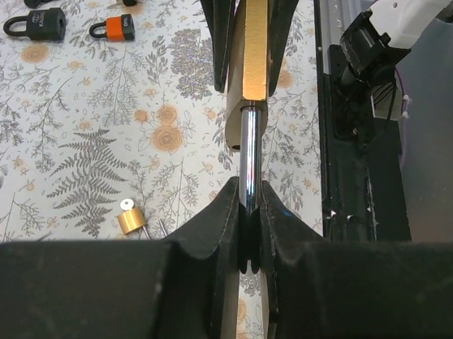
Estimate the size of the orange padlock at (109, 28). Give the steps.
Physical size ≈ 7.8 cm
Edge pixels: (89, 30), (133, 26)
Size in the image = √((133 − 89)² + (30 − 26)²) = 44 px
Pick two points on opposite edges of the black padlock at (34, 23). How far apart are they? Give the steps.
Physical size ≈ 5.0 cm
Edge pixels: (34, 10), (34, 40)
Size in the image = 40 − 10 = 30 px
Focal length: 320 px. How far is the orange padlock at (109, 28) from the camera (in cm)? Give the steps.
Distance from the camera = focal length × physical size / size in the image = 320 × 7.8 / 44 = 56.7 cm
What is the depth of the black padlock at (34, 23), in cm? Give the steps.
Distance from the camera = focal length × physical size / size in the image = 320 × 5.0 / 30 = 53.3 cm
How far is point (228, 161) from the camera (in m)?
0.470
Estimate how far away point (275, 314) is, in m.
0.067
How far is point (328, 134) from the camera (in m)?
0.513
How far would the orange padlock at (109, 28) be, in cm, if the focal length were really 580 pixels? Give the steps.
Distance from the camera = focal length × physical size / size in the image = 580 × 7.8 / 44 = 102.8 cm
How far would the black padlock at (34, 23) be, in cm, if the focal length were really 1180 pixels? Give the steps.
Distance from the camera = focal length × physical size / size in the image = 1180 × 5.0 / 30 = 196.7 cm
